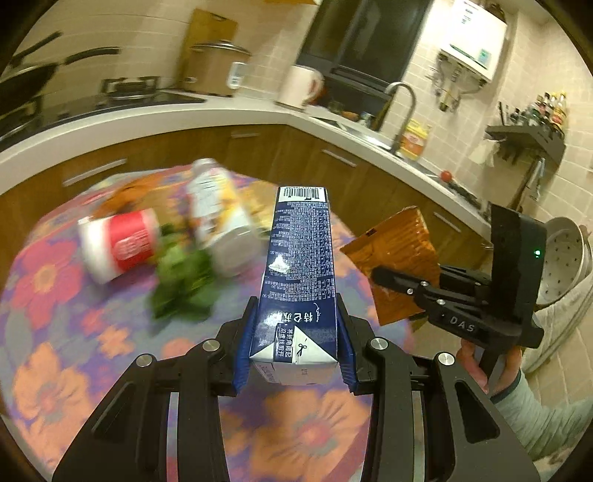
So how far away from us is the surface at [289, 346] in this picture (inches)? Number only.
3
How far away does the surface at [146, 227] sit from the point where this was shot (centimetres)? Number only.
19
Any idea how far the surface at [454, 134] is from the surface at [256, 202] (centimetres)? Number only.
133
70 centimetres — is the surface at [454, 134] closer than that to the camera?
no
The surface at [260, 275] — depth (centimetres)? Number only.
27
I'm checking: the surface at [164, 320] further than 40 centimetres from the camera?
no
